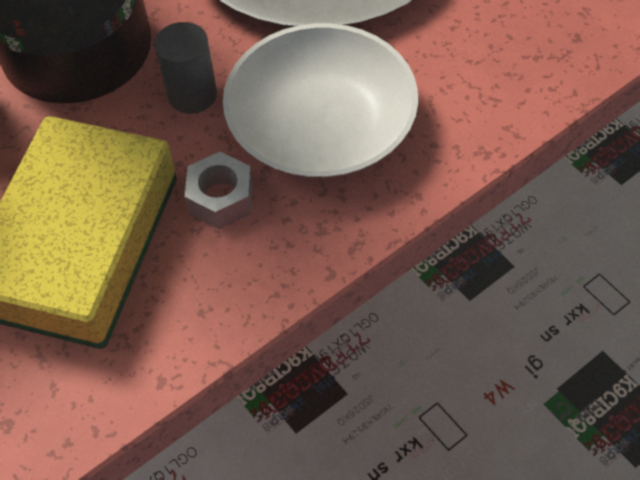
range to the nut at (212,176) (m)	0.514
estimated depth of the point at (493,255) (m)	1.267
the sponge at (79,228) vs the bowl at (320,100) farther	bowl
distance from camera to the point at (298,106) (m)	0.542
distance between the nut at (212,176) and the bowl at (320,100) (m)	0.077
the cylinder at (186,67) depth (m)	0.514
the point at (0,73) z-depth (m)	0.565
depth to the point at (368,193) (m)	0.516
